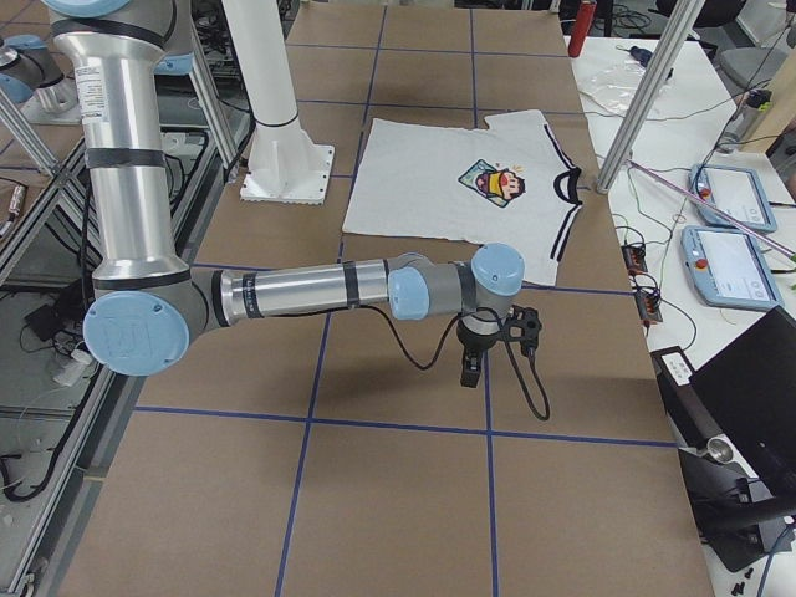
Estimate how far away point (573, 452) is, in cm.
98.3
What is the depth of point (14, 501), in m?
1.59
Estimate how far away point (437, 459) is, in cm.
97.6
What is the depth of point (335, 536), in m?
0.89
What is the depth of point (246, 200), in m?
1.41
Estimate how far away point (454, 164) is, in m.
1.51
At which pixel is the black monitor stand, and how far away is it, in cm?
(741, 516), 87.8 cm
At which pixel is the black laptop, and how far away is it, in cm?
(746, 391), 87.7 cm
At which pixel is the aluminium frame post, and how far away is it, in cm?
(680, 21), 101.6 cm
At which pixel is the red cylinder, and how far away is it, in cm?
(585, 19), 197.8 cm
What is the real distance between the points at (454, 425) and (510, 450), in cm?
12.8
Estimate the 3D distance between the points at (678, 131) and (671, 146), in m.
0.11
